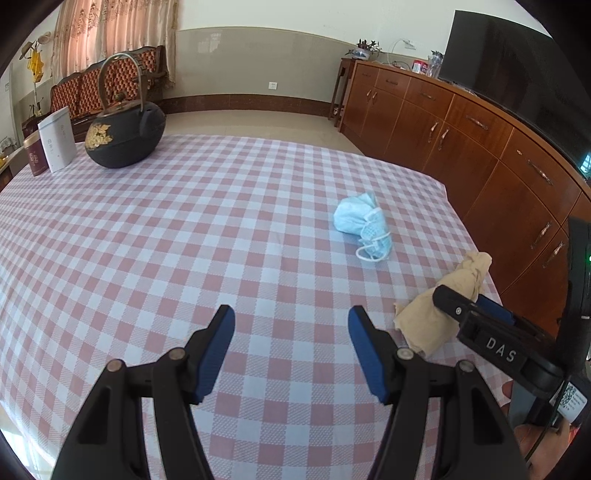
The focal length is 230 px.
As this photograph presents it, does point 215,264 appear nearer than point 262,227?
Yes

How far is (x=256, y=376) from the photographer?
0.412ft

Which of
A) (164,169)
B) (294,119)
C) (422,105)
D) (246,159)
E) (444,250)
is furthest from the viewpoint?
(294,119)

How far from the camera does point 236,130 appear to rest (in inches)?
63.13

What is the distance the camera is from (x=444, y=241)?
246 mm

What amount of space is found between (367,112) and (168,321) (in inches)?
73.08

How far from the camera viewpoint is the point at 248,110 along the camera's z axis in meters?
2.09

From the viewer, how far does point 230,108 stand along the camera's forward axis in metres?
2.03

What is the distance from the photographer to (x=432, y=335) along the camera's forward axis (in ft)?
0.45

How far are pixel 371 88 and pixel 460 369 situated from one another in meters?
1.88

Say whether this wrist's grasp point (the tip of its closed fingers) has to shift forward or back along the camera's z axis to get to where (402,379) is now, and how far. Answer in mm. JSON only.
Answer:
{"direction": "back", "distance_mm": 67}

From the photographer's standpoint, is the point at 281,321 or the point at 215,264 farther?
the point at 215,264

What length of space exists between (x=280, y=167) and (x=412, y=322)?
25.5cm

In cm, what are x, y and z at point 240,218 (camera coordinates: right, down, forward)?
(-4.9, -3.4, 22.2)

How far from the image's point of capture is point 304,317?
15.9 centimetres

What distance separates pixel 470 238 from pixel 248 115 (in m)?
2.27

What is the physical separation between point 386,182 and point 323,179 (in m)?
0.11

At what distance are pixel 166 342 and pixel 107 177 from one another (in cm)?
28.9

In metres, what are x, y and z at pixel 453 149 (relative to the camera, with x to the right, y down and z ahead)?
(0.792, -0.492, 0.790)

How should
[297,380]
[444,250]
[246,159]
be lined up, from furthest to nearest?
1. [246,159]
2. [444,250]
3. [297,380]

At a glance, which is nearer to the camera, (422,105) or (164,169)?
(164,169)

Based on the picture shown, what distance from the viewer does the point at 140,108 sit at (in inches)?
8.85

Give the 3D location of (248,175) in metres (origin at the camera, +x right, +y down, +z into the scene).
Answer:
(-0.053, -0.100, 0.280)

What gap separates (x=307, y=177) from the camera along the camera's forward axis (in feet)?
0.96

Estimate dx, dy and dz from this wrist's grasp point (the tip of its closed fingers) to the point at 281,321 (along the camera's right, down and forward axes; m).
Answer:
(-0.005, 0.015, 0.025)

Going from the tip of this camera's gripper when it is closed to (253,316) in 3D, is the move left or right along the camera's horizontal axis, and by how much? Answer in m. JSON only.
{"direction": "left", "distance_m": 0.024}

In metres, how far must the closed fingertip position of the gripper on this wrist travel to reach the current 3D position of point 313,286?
0.05
